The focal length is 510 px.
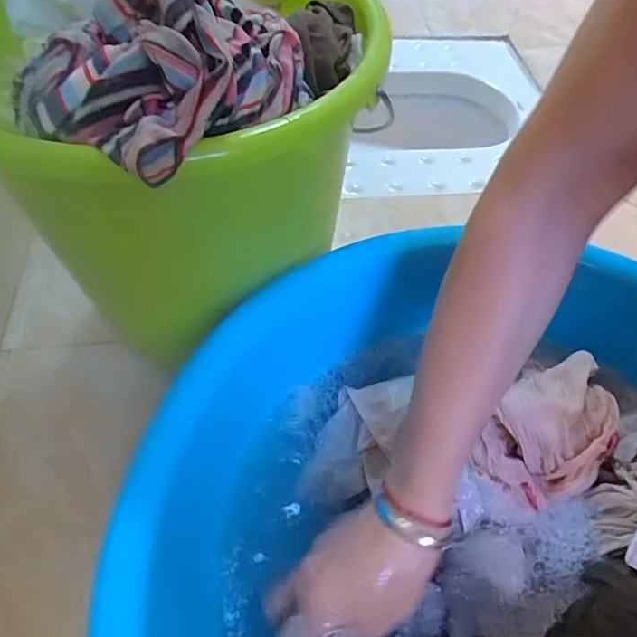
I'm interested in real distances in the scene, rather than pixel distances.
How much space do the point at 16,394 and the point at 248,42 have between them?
40.6cm

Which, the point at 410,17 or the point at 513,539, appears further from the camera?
the point at 410,17

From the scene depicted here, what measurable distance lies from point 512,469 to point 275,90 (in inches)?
12.60

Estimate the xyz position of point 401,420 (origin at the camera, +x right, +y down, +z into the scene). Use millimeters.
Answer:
(67, 81, 406)

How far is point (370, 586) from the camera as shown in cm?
31.3

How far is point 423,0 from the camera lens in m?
0.995

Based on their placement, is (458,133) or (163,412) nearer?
(163,412)

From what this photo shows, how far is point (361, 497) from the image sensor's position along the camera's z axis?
41.7cm

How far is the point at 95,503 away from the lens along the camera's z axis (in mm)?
462

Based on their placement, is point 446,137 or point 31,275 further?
point 446,137

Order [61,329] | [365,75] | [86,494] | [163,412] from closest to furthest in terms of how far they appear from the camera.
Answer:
1. [365,75]
2. [163,412]
3. [86,494]
4. [61,329]

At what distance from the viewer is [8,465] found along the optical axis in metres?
0.474

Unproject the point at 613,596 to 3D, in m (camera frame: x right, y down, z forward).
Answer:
(0.191, 0.180, 0.322)

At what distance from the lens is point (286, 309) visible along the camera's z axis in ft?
1.291

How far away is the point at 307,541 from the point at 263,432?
92 mm

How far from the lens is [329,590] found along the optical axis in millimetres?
316

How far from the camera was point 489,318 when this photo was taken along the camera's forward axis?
29.4 cm

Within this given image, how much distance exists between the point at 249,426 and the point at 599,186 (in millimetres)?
297

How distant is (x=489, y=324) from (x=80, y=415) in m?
0.397

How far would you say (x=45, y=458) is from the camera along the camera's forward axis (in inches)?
18.86

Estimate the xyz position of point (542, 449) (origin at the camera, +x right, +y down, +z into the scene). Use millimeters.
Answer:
(169, 98, 377)

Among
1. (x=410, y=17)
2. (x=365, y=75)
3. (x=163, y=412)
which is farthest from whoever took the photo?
(x=410, y=17)

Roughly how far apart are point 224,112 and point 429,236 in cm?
20.6
